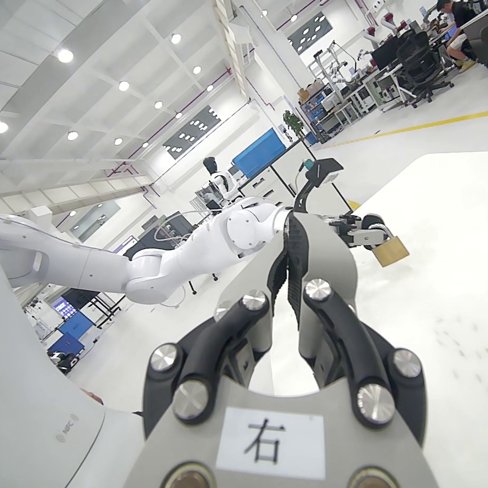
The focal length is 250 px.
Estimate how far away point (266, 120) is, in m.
6.026
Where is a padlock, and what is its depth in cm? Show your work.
Position in the image: (391, 252)
Edge pixels: (377, 258), (403, 245)
Apparent size = sqrt((403 - 377)^2 + (258 - 245)^2) = 29 px
Actual size: about 4.2 cm
Distance = focal length * actual size / apparent size = 250 * 4.2 / 29 = 36.2 cm
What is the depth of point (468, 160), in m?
0.520
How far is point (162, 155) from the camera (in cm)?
597.5
